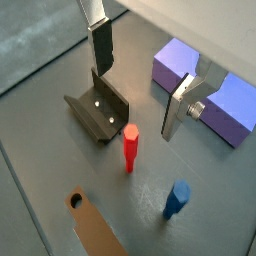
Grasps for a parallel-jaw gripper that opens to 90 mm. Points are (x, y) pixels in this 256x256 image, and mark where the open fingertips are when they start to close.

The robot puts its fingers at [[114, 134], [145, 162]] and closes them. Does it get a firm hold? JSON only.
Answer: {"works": true}

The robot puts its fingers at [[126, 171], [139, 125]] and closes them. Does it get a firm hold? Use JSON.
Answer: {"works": true}

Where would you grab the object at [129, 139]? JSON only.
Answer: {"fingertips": [[117, 144], [144, 146]]}

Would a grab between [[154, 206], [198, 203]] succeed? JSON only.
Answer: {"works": true}

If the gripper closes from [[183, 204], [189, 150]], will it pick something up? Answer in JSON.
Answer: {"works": false, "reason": "finger_hits_object"}

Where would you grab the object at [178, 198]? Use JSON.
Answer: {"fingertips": [[164, 183], [188, 216]]}

